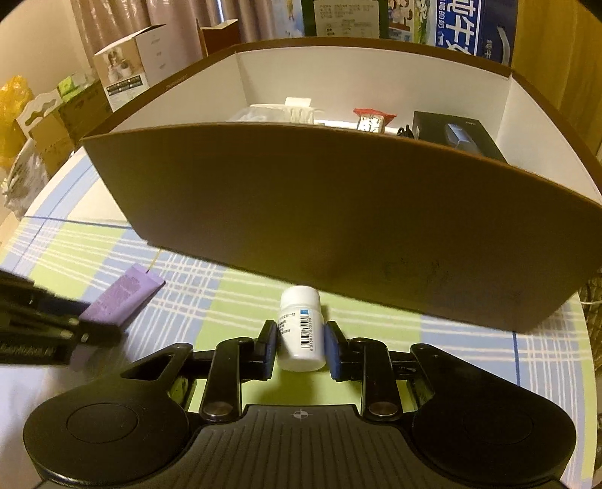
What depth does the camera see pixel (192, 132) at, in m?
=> Its depth is about 0.114 meters.
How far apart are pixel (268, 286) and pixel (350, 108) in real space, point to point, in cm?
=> Best guess: 24.6 centimeters.
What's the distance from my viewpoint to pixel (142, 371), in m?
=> I'd say 0.069 meters.
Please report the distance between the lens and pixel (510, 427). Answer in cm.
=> Close to 4.0 centimeters.
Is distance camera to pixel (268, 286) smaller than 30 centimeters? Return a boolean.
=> True
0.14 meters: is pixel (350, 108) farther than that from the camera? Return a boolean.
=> True
